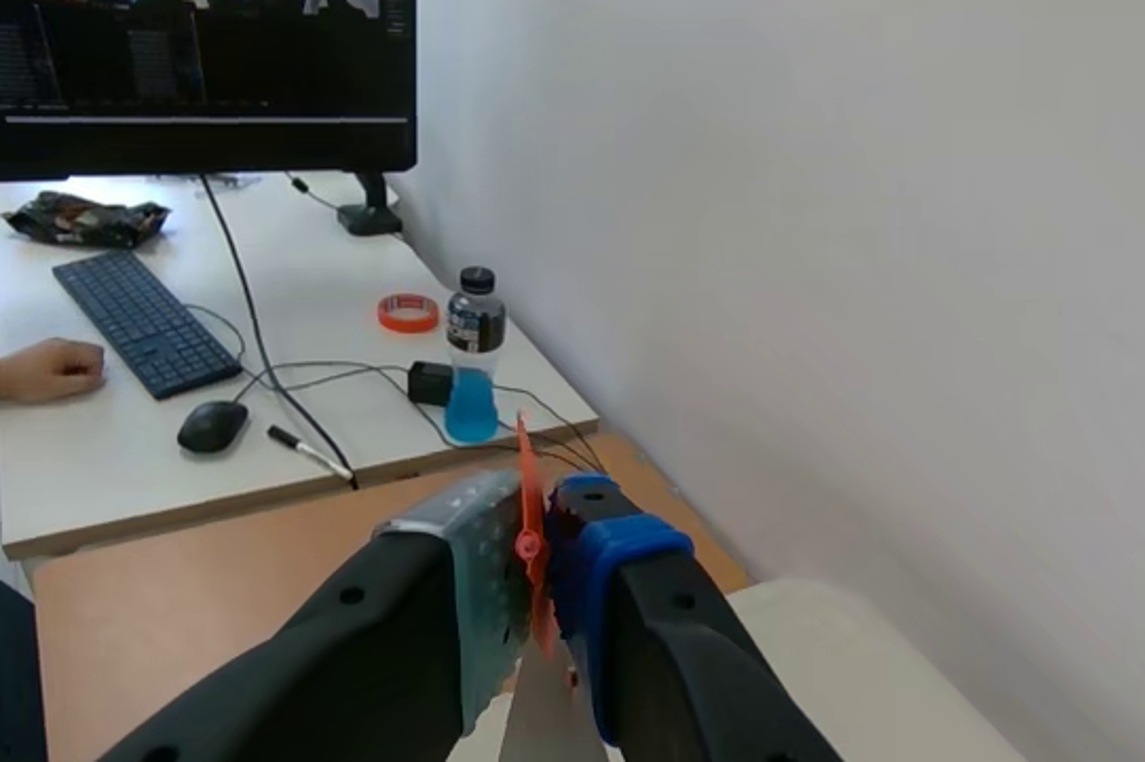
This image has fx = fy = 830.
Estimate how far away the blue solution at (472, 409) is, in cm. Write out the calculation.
Real size ≈ 9.4 cm
Edge pixels: (472, 368), (472, 442)
Size in pixels = 442 - 368 = 74 px
Depth = focal length · real size / size in pixels = 830 · 9.4 / 74 = 105.4 cm
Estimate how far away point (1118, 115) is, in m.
0.526
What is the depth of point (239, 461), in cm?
96.0
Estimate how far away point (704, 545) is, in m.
0.978
